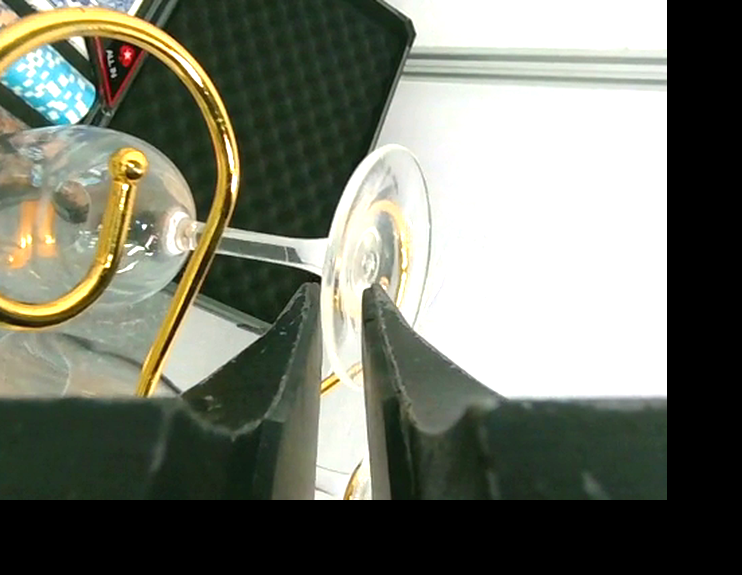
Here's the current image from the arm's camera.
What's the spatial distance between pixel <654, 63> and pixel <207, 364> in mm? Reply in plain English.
Roughly 545 millimeters.

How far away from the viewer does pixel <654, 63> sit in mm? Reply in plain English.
The depth is 556 millimeters.

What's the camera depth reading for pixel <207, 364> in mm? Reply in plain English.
About 618 millimeters from the camera.

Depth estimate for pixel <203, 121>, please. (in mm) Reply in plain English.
The depth is 470 millimeters.

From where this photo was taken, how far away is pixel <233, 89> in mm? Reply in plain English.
Depth: 487 millimeters.

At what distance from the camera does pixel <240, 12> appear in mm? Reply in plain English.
Estimated at 496 millimeters.

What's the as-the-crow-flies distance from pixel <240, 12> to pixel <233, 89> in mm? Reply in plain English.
Roughly 70 millimeters.

